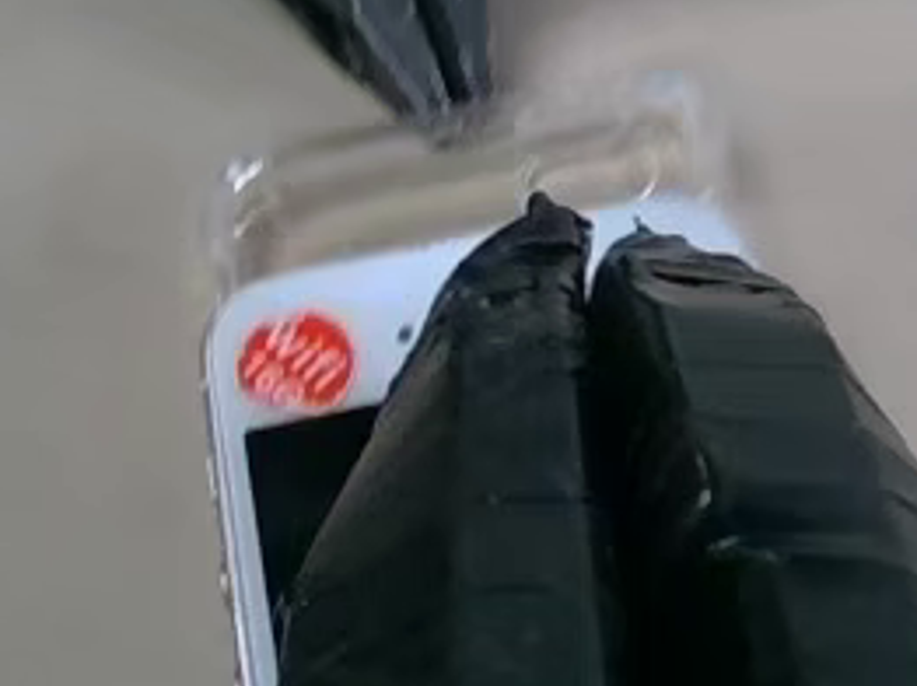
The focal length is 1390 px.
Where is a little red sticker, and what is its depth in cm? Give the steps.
Position in the image: (299, 358)
Edge pixels: (239, 360), (355, 360)
Span in the image = 355 - 239 = 116 px
Physical span: about 1.2 cm
Depth = focal length * physical span / span in the image = 1390 * 1.2 / 116 = 14.4 cm
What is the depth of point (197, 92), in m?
0.17
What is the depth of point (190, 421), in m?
0.15
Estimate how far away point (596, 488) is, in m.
0.07
